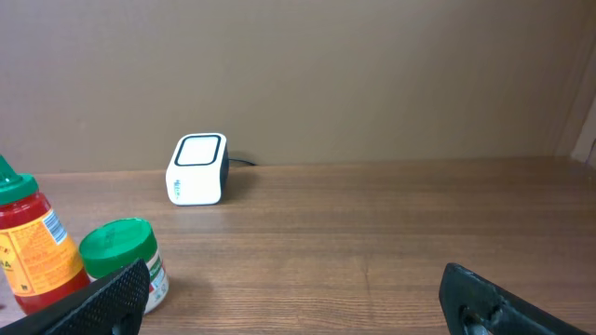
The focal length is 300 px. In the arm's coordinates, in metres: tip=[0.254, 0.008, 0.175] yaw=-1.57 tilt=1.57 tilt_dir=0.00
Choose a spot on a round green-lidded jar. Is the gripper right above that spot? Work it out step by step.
Round green-lidded jar: at (121, 242)
Spot straight below the gripper: below the image
Offset right in the image ≈ -0.173 m
Offset up in the image ≈ 0.159 m
Image right, in the arm's axes = (cos(yaw), sin(yaw)) = (cos(-1.57), sin(-1.57)) = (0.001, -1.000)
Image up, in the arm's axes = (-sin(yaw), cos(yaw)) = (1.000, 0.001)
Move = offset right · image right + offset up · image up = -0.173 · (0.001, -1.000) + 0.159 · (1.000, 0.001) = (0.159, 0.173) m
Target = tip + move = (0.254, 0.008) + (0.159, 0.173) = (0.413, 0.181) m
Length of the move = √(0.159² + 0.173²) = 0.235 m
Lined up (within 0.02 m)? 0.235 ≥ 0.02, so no
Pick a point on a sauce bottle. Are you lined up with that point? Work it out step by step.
Sauce bottle: at (40, 257)
Spot straight below the gripper: below the image
Offset right in the image ≈ -0.237 m
Offset up in the image ≈ 0.139 m
Image right, in the arm's axes = (cos(yaw), sin(yaw)) = (cos(-1.57), sin(-1.57)) = (0.001, -1.000)
Image up, in the arm's axes = (-sin(yaw), cos(yaw)) = (1.000, 0.001)
Move = offset right · image right + offset up · image up = -0.237 · (0.001, -1.000) + 0.139 · (1.000, 0.001) = (0.139, 0.237) m
Target = tip + move = (0.254, 0.008) + (0.139, 0.237) = (0.393, 0.245) m
Length of the move = √(0.139² + 0.237²) = 0.275 m
Lined up (within 0.02 m)? 0.275 ≥ 0.02, so no
